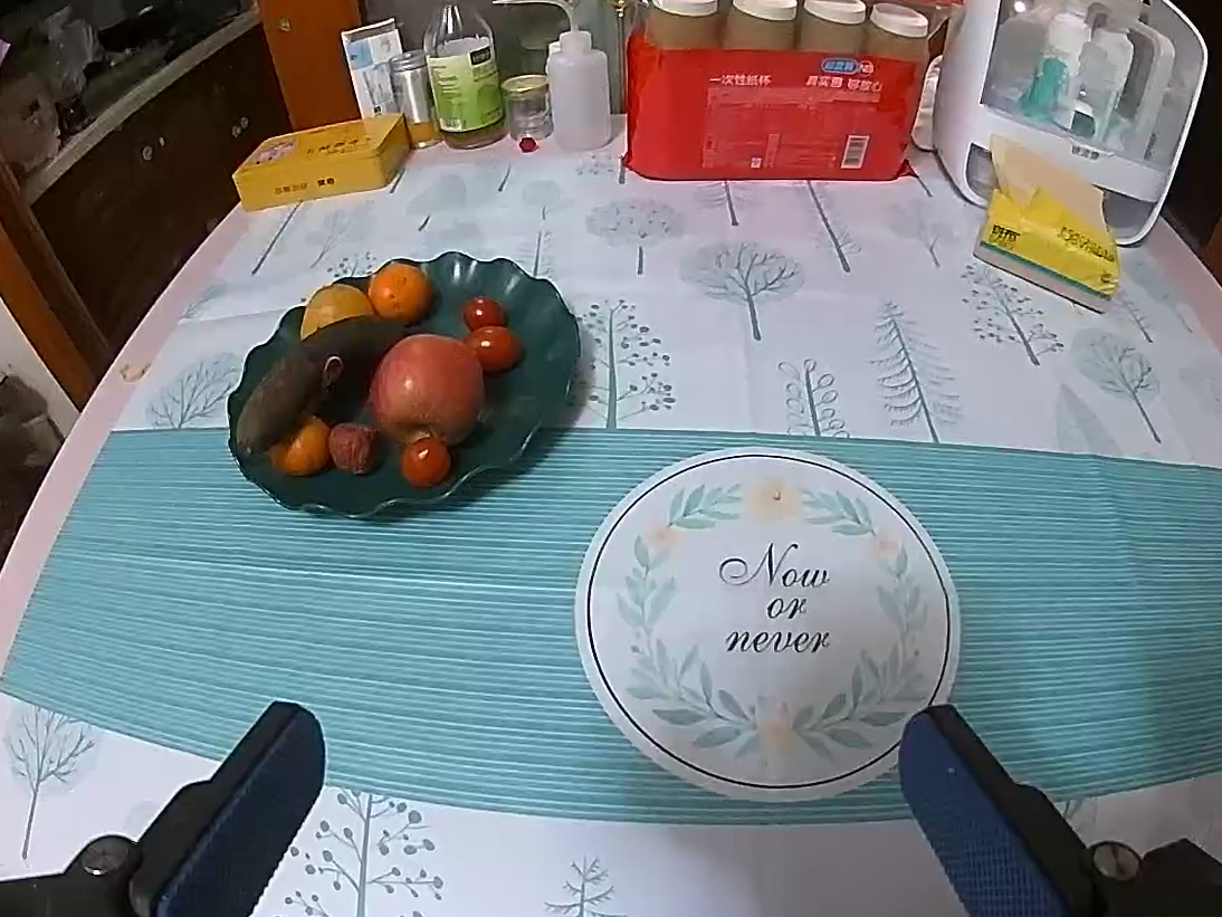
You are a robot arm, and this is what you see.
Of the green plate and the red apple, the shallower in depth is the red apple.
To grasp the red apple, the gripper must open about 6.3 cm.
